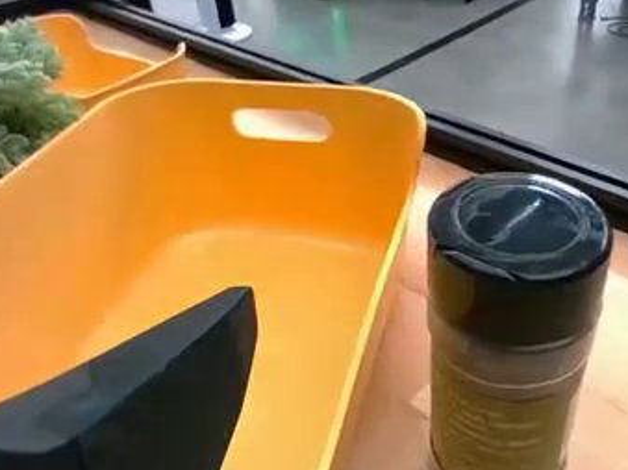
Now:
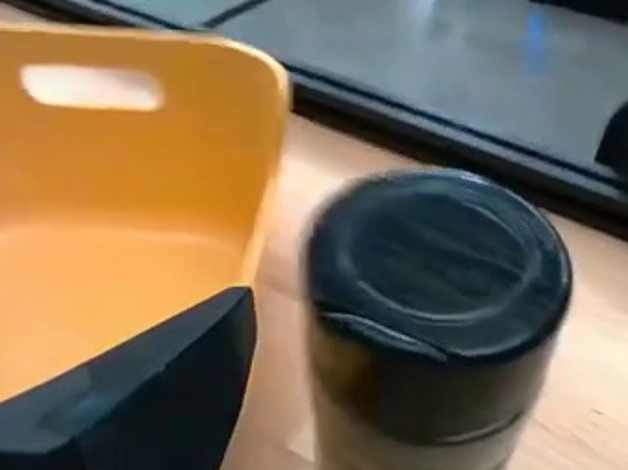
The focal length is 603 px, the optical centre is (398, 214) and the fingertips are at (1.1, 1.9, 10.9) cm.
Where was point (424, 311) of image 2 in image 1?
[504, 251]
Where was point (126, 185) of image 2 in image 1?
[296, 201]
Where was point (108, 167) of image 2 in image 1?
[284, 185]
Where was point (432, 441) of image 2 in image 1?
[510, 349]
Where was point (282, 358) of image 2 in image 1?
[410, 336]
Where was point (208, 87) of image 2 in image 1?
[363, 126]
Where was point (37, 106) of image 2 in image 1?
[240, 139]
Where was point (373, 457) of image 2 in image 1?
[470, 364]
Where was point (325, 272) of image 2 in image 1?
[442, 227]
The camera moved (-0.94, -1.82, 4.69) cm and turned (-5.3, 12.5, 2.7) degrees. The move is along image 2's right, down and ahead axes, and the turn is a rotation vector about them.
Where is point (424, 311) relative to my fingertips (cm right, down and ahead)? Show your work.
In image 1: (504, 251)
Lens distortion: small
With the camera's turn undone = (504, 251) rotated by (5.3, -12.5, -2.7) degrees = (372, 193)
Shift in y = 193 - 311 = -118 px
Pixels from centre = 193 - 214 = -21 px
Depth = (focal length * move down - pixels from centre * move ahead) / shift = (603 * (-1.82) - (-21) * 4.69) / (-118) = (-1097.46 - (-98.49)) / (-118) = -998.97 / (-118) = 8.5 cm
Right of the camera = (x - centre x) * depth / focal length = (424 - 398) * 8.5 / 603 = 0.4 cm
Down from the camera = (y - centre y) * depth / focal length = (311 - 214) * 8.5 / 603 = 1.4 cm
Offset = (right, down, depth) - fingertips = (0.4, 1.4, 8.5) - (1.1, 1.9, 10.9) = (-0.7, -0.5, -2.4) cm
Would closing now pinch that exact spot? maybe
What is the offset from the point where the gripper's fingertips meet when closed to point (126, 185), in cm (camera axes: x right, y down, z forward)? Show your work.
In image 1: (296, 201)
Lens distortion: small
With the camera's turn undone = (296, 201) rotated by (5.3, -12.5, -2.7) degrees = (150, 150)
Shift in y = 150 - 185 = -35 px
Pixels from centre = 150 - 214 = -64 px
Depth = (focal length * move down - pixels from centre * move ahead) / shift = (603 * (-1.82) - (-64) * 4.69) / (-35) = (-1097.46 - (-300.16)) / (-35) = -797.3 / (-35) = 22.8 cm
Right of the camera = (x - centre x) * depth / focal length = (126 - 398) * 22.8 / 603 = -10.3 cm
Down from the camera = (y - centre y) * depth / focal length = (185 - 214) * 22.8 / 603 = -1.1 cm
Offset = (right, down, depth) - fingertips = (-10.3, -1.1, 22.8) - (1.1, 1.9, 10.9) = (-11.4, -3.0, 11.9) cm
Would closing now pinch that exact spot? no
